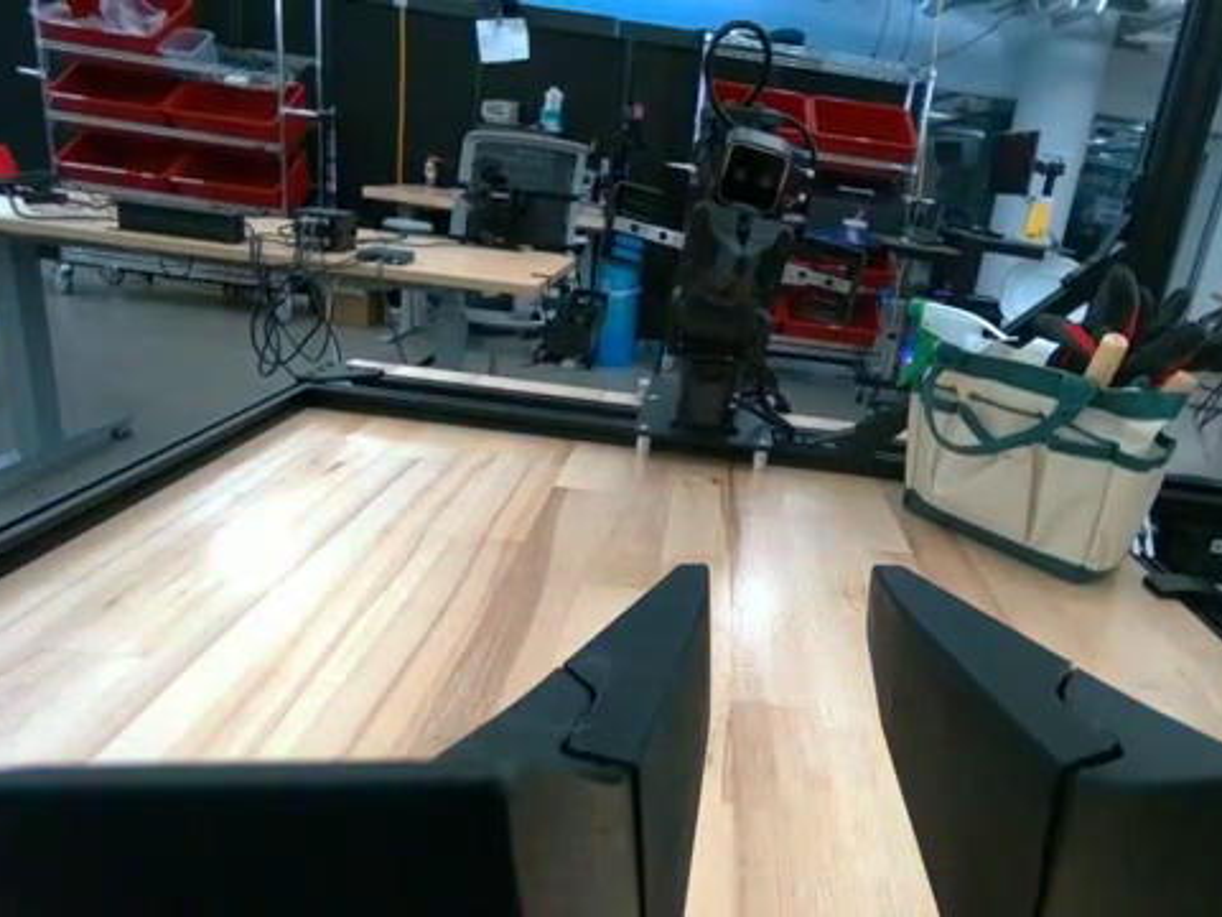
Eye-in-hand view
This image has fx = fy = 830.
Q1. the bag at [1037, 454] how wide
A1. 18.5 cm or so.

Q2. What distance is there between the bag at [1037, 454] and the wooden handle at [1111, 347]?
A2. They're about 8.8 cm apart.

